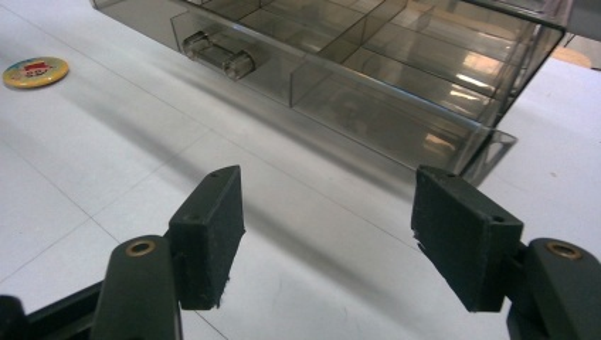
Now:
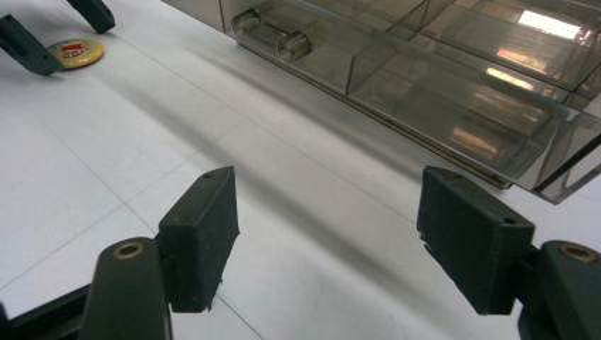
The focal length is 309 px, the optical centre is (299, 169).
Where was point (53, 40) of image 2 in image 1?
[15, 59]
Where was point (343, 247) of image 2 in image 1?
[301, 247]
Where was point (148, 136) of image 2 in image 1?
[113, 151]
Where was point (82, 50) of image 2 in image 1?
[46, 68]
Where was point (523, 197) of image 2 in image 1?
hidden
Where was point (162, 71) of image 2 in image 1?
[127, 87]
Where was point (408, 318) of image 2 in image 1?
[360, 308]
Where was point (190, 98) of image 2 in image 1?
[156, 112]
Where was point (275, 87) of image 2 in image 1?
[239, 98]
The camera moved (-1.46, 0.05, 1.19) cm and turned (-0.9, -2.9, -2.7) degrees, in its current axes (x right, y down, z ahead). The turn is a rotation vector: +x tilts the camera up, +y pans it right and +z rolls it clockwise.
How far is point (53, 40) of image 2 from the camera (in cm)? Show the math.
Match in image 1: (15, 59)
Lens distortion: small
With the camera's turn undone = (15, 59) rotated by (0.9, 2.9, 2.7) degrees = (46, 46)
Disparity in x = 46 - 53 = -7 px, too small to triangulate
Depth ≈ 26.0 cm
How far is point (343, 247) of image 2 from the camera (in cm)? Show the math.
Match in image 1: (301, 247)
Lens distortion: small
With the camera's turn undone = (301, 247) rotated by (0.9, 2.9, 2.7) degrees = (313, 242)
Disparity in x = 313 - 343 = -30 px
Pixels from centre = 313 - 299 = 14 px
Depth = (focal length × move right - pixels from centre × move ahead) / disparity = (309 × (-1.46) - 14 × 1.19) / (-30) = (-451.14 - 16.66) / (-30) = -467.8 / (-30) = 15.6 cm
